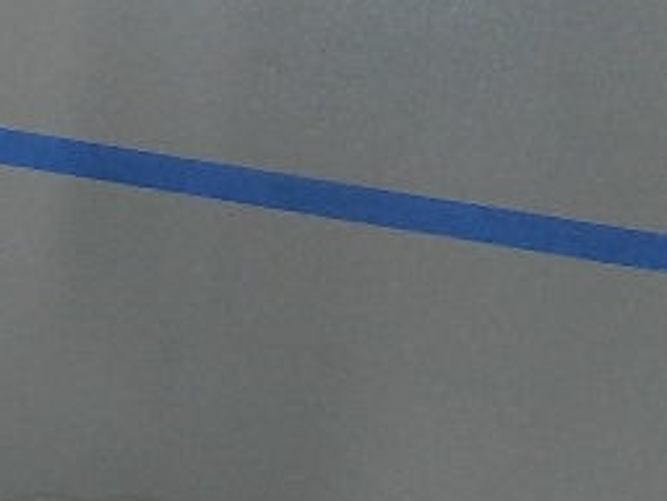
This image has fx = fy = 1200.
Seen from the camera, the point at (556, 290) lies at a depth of 33.8 cm.
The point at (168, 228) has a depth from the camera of 33.7 cm.
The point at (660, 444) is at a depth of 33.4 cm.
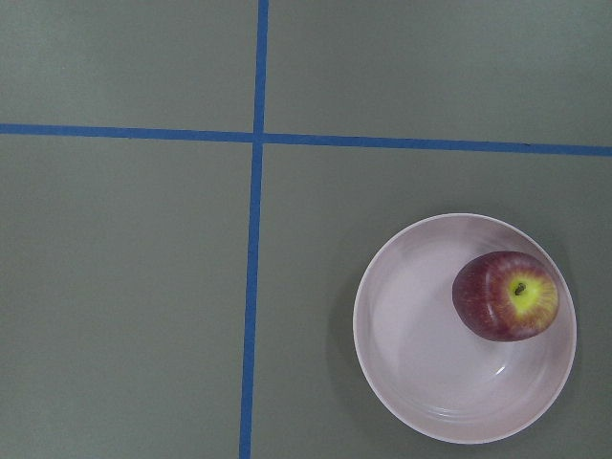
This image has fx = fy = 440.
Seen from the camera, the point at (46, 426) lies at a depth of 39.8 cm.
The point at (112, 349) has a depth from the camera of 40.8 cm.
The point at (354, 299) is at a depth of 42.1 cm.
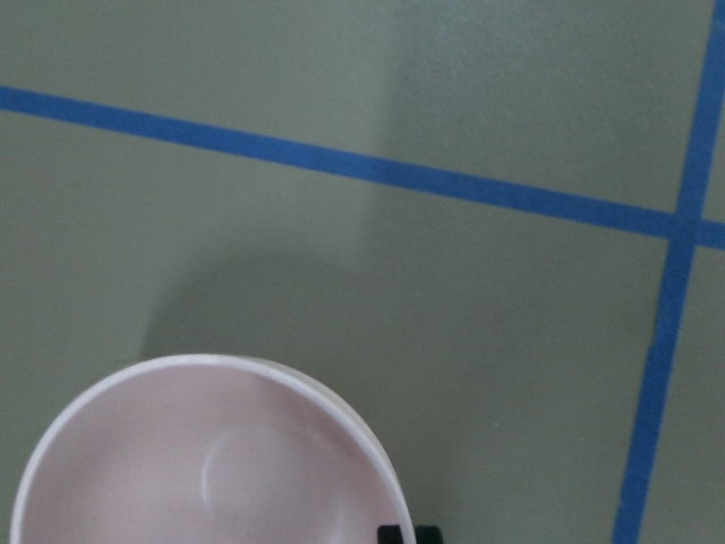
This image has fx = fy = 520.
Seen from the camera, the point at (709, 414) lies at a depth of 20.6 cm.
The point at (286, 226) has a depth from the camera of 22.0 cm.
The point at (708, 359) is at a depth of 20.6 cm.
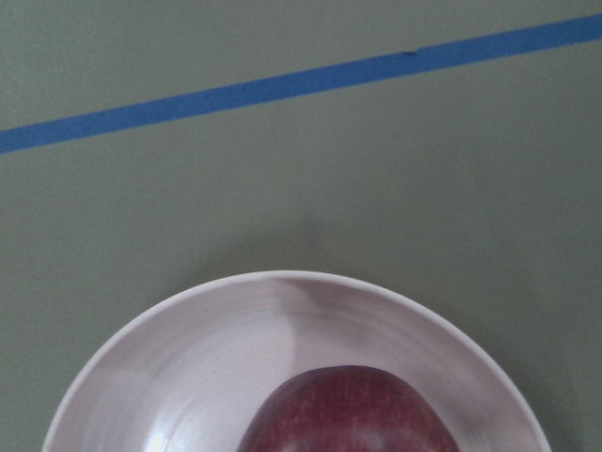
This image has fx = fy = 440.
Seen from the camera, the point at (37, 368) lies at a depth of 19.8 cm.
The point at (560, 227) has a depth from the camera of 17.8 cm.
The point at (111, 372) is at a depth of 17.3 cm.
